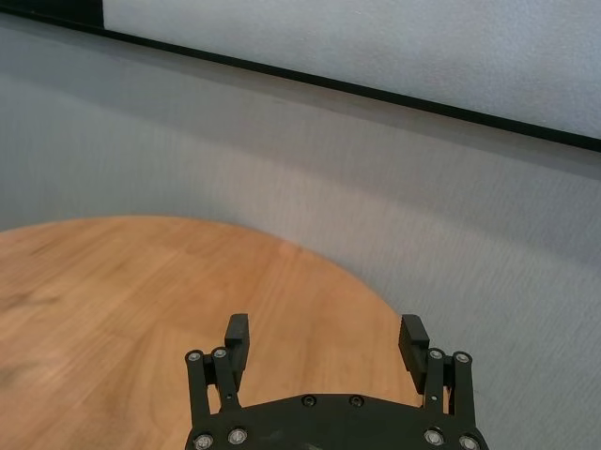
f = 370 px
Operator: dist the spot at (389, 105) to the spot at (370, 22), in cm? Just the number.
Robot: 9.4
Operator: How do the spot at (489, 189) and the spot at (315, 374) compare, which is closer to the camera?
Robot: spot at (315, 374)
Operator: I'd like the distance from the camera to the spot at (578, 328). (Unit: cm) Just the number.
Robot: 44.0
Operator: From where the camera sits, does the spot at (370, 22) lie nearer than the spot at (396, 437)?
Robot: No.
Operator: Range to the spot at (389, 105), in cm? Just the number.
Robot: 45.2
